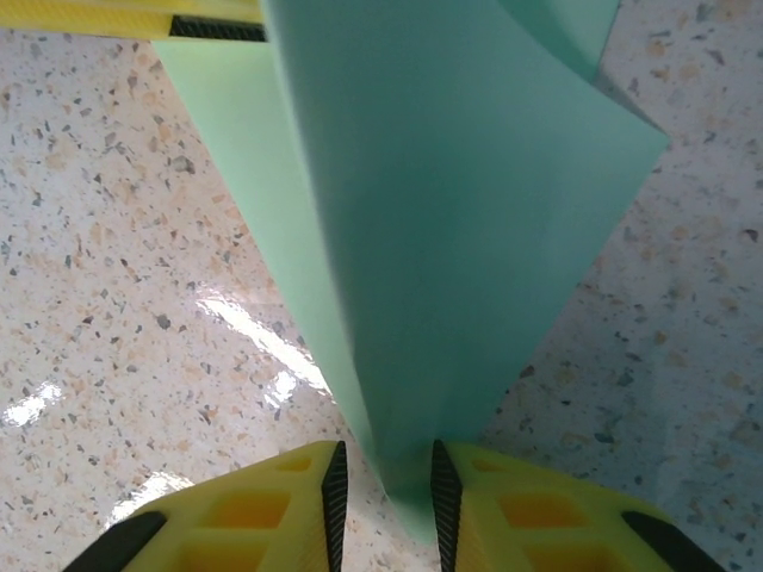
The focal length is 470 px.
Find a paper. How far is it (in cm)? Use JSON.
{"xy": [465, 203], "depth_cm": 8.6}
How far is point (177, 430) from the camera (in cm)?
11.3
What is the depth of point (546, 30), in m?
0.08
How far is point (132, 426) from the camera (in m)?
0.12
